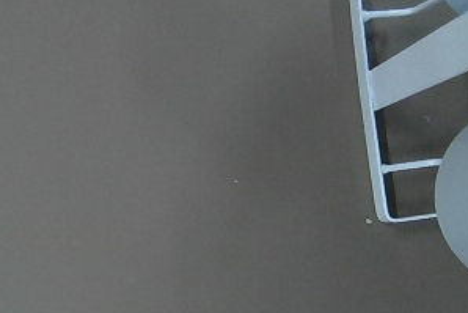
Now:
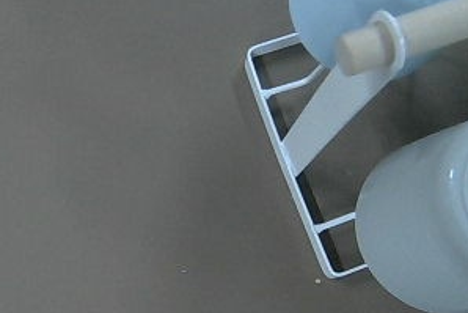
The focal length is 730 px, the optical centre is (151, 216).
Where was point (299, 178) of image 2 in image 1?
[377, 112]
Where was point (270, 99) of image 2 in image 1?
[368, 23]
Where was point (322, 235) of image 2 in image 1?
[386, 176]
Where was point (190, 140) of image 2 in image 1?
[273, 47]
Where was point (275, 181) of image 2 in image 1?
[350, 110]
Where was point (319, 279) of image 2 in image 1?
[370, 219]
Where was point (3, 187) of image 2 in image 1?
[69, 54]
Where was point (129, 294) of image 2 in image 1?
[175, 193]
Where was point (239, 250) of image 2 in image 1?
[297, 173]
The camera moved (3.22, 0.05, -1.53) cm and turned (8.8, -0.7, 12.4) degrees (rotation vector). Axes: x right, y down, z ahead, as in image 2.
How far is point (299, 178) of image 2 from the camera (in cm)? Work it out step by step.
Match in image 1: (377, 112)
Lens distortion: small
Corrected for the turn = (377, 112) rotated by (-8.8, 0.7, -12.4) degrees = (368, 177)
Disparity in x = 368 − 299 = 69 px
Pixels from centre = 368 − 151 = 217 px
Depth = (focal length × move right − pixels from centre × move ahead) / disparity = (730 × 3.22 − 217 × (-1.53)) / 69 = (2350.6 − (-332.01)) / 69 = 2682.61 / 69 = 38.9 cm
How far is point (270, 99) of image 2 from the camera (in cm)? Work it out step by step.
Match in image 1: (368, 23)
Lens distortion: small
Corrected for the turn = (368, 23) rotated by (-8.8, 0.7, -12.4) degrees = (337, 97)
Disparity in x = 337 − 270 = 67 px
Pixels from centre = 337 − 151 = 186 px
Depth = (focal length × move right − pixels from centre × move ahead) / disparity = (730 × 3.22 − 186 × (-1.53)) / 67 = (2350.6 − (-284.58)) / 67 = 2635.18 / 67 = 39.3 cm
